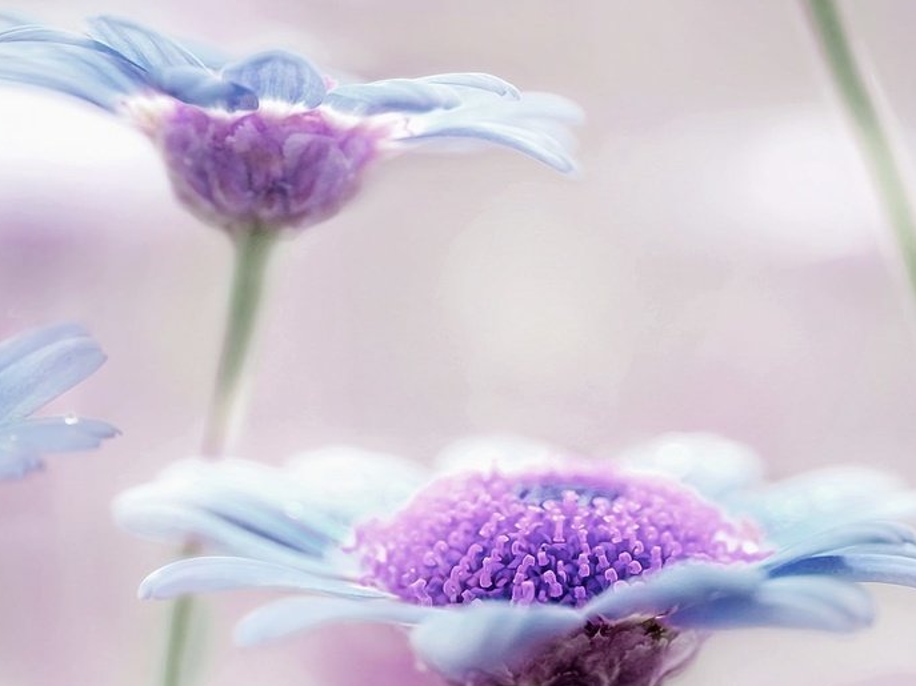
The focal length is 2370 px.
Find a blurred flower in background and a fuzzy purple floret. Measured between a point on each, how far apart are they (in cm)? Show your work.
Blurred flower in background: pixel (259, 115), depth ≈ 11.1 cm
Fuzzy purple floret: pixel (543, 536), depth ≈ 10.6 cm
Offset in the image plane ≈ 2.3 cm
Depth offset = 11.1 − 10.6 = 0.5 cm
Distance = √(offset in the image plane² + depth offset²) = √(2.3² + 0.5²) = 2.4 cm
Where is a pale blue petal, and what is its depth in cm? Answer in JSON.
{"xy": [246, 580], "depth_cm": 9.8}
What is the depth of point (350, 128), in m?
0.113
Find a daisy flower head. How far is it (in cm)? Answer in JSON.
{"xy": [554, 557], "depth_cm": 10.5}
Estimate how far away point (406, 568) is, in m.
0.107
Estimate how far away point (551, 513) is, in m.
0.107
